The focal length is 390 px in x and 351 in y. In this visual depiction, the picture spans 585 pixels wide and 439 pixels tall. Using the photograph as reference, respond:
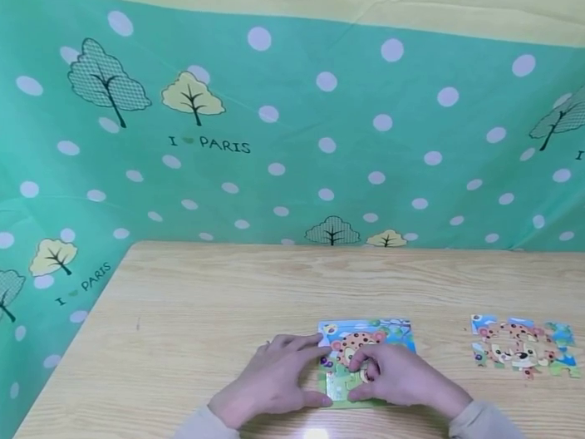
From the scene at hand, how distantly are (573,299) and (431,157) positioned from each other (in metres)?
0.38

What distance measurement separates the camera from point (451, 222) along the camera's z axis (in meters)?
0.67

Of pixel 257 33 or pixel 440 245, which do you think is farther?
pixel 440 245

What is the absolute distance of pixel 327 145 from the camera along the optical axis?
57.3 cm

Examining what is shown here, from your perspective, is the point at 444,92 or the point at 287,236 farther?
the point at 287,236

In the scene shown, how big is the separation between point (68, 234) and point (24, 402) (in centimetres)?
29.4

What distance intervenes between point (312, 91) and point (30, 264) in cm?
51.3

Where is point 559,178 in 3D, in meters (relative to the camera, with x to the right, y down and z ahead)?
(0.437, -0.076, 0.591)

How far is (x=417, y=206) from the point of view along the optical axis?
0.64 m

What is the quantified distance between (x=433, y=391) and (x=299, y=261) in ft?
1.21

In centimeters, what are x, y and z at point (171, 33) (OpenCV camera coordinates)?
(-13.6, -23.4, 47.5)

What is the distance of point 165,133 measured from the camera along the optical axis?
0.58 m

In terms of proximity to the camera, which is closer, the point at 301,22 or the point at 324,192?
the point at 301,22

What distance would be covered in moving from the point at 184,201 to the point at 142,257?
165mm

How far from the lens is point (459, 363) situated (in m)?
0.54

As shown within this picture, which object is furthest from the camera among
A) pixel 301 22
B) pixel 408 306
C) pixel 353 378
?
pixel 408 306

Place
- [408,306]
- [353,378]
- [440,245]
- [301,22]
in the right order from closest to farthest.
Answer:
[301,22]
[353,378]
[408,306]
[440,245]

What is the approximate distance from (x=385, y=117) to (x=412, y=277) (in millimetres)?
321

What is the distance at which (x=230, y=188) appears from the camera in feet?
2.16

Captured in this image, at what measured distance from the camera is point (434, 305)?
62.3 centimetres

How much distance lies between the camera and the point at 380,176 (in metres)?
0.60

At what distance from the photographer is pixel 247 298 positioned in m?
0.67

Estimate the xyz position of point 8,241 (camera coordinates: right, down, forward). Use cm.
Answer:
(-40.4, 3.7, 61.0)
